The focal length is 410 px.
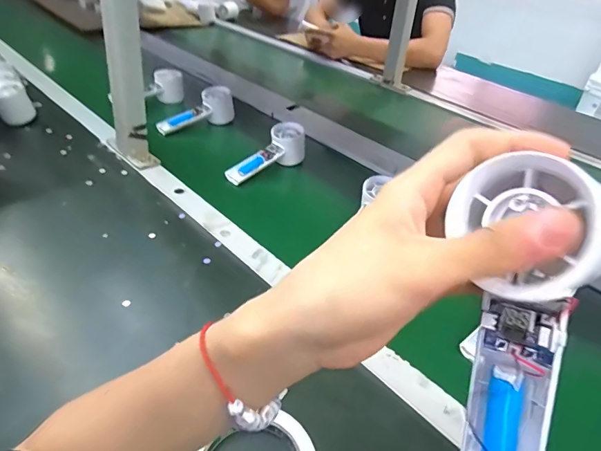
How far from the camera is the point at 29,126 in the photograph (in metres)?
0.726

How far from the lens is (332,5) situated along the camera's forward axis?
1341 mm

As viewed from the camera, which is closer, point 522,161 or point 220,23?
point 522,161

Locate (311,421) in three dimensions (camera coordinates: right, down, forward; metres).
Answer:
(0.010, 0.182, 0.383)

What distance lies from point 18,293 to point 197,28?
126.9 cm

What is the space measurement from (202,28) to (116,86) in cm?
97.5

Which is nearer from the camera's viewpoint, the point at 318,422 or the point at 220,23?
the point at 318,422

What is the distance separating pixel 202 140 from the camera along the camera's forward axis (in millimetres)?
851

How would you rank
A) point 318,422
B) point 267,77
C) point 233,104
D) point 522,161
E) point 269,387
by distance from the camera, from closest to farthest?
1. point 522,161
2. point 269,387
3. point 318,422
4. point 233,104
5. point 267,77

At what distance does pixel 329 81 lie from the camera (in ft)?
3.960

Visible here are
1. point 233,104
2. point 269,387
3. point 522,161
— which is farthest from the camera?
point 233,104

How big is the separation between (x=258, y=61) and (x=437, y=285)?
165.0 centimetres

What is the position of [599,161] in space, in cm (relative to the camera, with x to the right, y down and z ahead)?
(60.2, -12.9, 83.0)

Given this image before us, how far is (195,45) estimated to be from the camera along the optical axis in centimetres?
148.4

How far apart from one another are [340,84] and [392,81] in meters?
0.177

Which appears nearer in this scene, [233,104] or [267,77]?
[233,104]

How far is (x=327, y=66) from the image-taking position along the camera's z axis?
120.4 centimetres

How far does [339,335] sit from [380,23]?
4.828 ft

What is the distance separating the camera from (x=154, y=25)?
1360 mm

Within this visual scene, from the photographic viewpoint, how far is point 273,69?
1689 mm

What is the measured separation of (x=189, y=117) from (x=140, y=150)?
0.146m

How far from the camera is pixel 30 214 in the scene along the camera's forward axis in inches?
21.15

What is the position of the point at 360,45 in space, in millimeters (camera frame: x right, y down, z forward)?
(165, -496, 1140)
